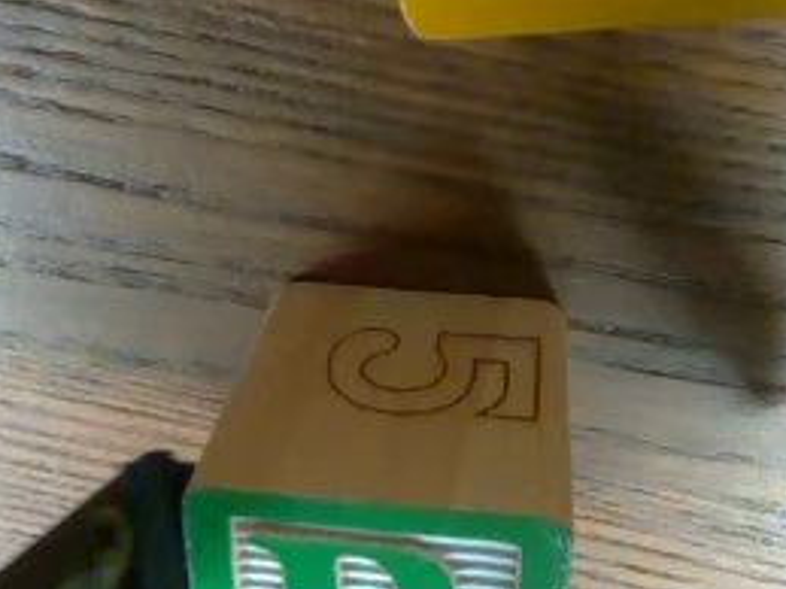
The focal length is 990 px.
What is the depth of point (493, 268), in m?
0.100
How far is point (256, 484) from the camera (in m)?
0.075
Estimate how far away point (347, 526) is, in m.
0.075
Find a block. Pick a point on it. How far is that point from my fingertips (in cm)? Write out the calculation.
Where the fingertips would meet: pixel (465, 502), depth ≈ 9.5 cm
Block: pixel (383, 490), depth ≈ 7.6 cm
Ahead = object depth - fingertip depth = 7.6 - 9.5 = -1.9 cm
Right of the fingertips ≈ -0.6 cm
Down from the fingertips ≈ -0.8 cm
Straight-line distance = √(ahead² + right² + down²) = √((-1.9)² + (-0.6)² + (-0.8)²) = 2.1 cm
